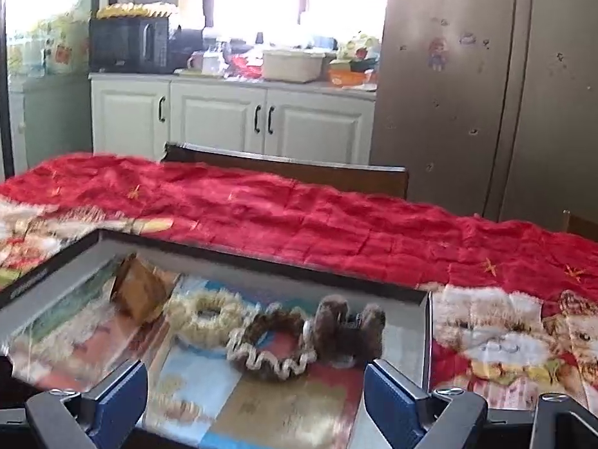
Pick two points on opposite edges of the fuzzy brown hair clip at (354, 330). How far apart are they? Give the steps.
Actual span ~ 5.0 cm
Endpoints: (311, 325), (382, 334)
Span in the image = sqrt((382 - 311)**2 + (334 - 325)**2) = 72 px
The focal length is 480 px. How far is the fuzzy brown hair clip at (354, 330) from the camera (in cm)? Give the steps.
Distance from the camera = focal length * actual span / span in the image = 480 * 5.0 / 72 = 33.3 cm
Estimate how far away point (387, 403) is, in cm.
11.5
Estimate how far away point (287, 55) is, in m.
1.821
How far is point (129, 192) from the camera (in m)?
0.646
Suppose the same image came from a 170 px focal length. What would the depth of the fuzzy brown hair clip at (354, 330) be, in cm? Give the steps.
Distance from the camera = focal length * actual span / span in the image = 170 * 5.0 / 72 = 11.8 cm
